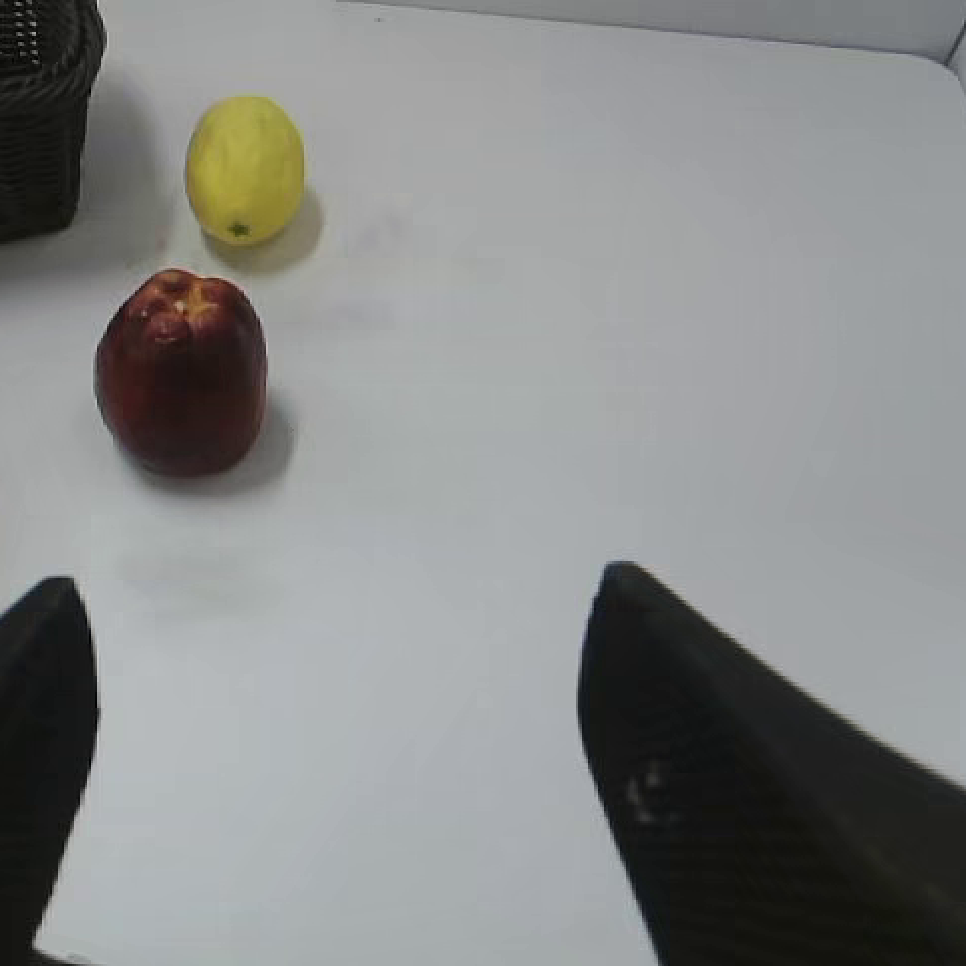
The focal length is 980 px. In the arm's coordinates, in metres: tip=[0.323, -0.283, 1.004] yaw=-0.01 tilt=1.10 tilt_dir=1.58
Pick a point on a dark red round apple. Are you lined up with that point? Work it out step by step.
Dark red round apple: at (180, 367)
Going straight down, the gripper lands: below the picture
Offset right in the picture ~ -0.062 m
Offset up in the picture ~ 0.196 m
Picture right, in the arm's axes = (cos(yaw), sin(yaw)) = (cos(-0.01), sin(-0.01)) = (1.000, -0.010)
Picture up, in the arm's axes = (-sin(yaw), cos(yaw)) = (0.010, 1.000)
Move = offset right * picture right + offset up * picture up = -0.062 * (1.000, -0.010) + 0.196 * (0.010, 1.000) = (-0.060, 0.197) m
Target = tip + move = (0.323, -0.283) + (-0.060, 0.197) = (0.263, -0.086) m
Distance to move = sqrt((-0.060)**2 + 0.197**2) = 0.206 m
Lined up (within 0.02 m)? 0.206 >= 0.02, so no
